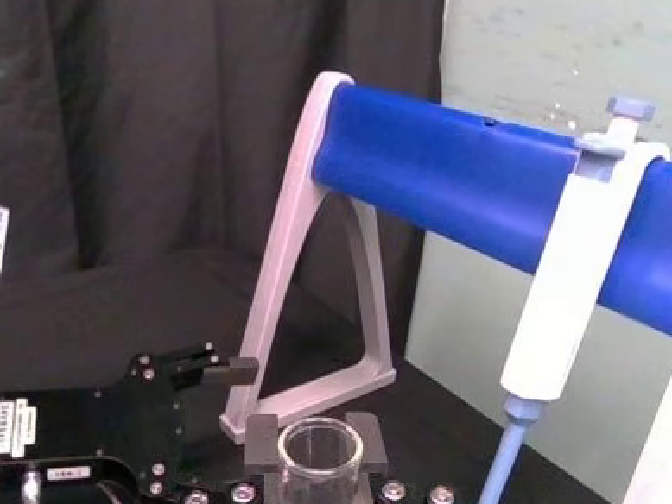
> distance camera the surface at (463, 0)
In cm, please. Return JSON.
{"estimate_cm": 87.7}
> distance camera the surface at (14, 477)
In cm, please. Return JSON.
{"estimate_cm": 32.9}
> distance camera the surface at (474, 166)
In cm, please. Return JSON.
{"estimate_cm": 37.9}
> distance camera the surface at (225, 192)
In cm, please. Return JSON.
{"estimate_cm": 85.5}
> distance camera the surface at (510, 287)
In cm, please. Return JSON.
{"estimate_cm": 93.4}
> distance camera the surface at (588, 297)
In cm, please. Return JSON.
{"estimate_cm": 30.9}
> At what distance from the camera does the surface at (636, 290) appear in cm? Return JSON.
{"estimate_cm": 31.2}
